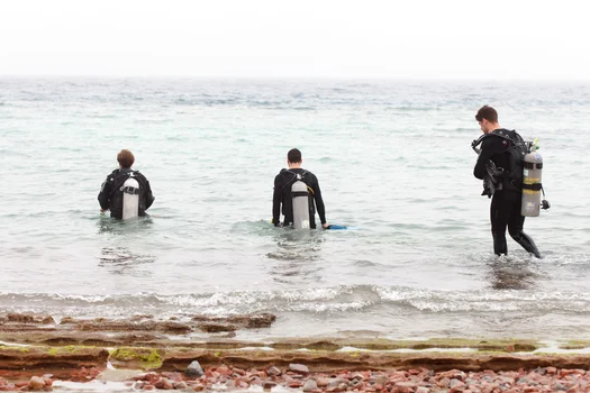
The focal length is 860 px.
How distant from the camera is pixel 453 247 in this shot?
12148 millimetres

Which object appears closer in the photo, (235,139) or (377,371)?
(377,371)

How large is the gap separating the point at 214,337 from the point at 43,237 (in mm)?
6156

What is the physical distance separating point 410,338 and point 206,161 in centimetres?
1699

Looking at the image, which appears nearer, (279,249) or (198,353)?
(198,353)

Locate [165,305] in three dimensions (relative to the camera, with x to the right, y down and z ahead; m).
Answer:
(-1.31, 1.11, 8.72)

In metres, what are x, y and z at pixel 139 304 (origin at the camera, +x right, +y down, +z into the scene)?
(-1.58, 1.11, 8.76)

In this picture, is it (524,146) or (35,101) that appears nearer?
(524,146)

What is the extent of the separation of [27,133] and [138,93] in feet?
145

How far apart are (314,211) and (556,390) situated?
6940 millimetres

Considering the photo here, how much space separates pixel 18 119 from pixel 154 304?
112 ft

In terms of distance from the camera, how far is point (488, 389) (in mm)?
5450

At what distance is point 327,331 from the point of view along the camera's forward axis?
25.5 feet

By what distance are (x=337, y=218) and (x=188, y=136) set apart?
18.9 meters

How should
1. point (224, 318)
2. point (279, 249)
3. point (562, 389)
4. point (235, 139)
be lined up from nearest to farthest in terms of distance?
point (562, 389) < point (224, 318) < point (279, 249) < point (235, 139)

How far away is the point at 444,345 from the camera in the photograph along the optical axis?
692 cm

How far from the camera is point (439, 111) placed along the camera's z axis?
52.8 m

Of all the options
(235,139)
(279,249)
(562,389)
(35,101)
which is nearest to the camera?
(562,389)

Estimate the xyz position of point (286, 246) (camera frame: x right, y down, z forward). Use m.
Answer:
(-0.12, 0.69, 11.79)

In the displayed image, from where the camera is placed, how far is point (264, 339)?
285 inches

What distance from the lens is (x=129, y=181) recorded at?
12802 millimetres

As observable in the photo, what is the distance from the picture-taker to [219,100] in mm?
64879

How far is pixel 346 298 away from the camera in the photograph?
8998 mm
